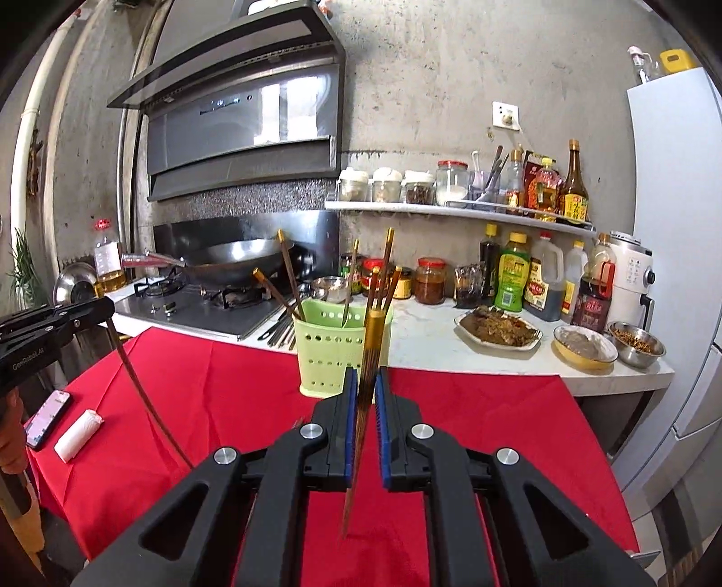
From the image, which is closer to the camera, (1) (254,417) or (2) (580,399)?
(1) (254,417)

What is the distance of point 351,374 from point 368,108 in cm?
88.4

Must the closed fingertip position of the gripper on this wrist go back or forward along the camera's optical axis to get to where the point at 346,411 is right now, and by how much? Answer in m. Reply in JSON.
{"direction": "back", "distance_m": 0.038}

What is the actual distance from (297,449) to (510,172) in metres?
0.827

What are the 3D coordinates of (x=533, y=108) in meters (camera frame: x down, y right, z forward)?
(-0.640, 0.542, 0.593)

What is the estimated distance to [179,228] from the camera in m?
0.981

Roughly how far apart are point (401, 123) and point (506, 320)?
648 millimetres

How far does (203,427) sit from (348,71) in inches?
40.25

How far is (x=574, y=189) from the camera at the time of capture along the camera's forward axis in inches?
22.48

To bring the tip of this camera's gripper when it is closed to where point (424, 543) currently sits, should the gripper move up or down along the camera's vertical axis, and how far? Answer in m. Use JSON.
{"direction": "down", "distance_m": 0.202}

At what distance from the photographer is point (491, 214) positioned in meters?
0.646

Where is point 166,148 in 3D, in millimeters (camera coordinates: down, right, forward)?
(-665, -824, 796)

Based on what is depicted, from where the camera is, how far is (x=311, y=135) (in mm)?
723

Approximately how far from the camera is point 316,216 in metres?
0.870

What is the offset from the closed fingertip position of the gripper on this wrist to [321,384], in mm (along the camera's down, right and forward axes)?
(83, -68, 290)

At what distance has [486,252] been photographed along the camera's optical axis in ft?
2.522

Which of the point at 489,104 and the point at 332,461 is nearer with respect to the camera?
the point at 332,461

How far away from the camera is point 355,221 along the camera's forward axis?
0.857m

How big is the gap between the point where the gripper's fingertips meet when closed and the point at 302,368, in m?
0.308

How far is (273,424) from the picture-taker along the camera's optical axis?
0.362 meters

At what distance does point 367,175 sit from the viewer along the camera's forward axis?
0.717m

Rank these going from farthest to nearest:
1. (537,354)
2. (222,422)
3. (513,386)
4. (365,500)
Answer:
(537,354) > (513,386) > (222,422) > (365,500)

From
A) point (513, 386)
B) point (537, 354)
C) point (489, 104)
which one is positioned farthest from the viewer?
point (489, 104)

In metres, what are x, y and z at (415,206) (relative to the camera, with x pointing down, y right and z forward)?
(-0.264, 0.132, 0.678)

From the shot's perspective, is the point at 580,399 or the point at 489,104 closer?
the point at 580,399

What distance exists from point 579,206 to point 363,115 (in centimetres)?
70.7

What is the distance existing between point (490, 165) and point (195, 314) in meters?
0.917
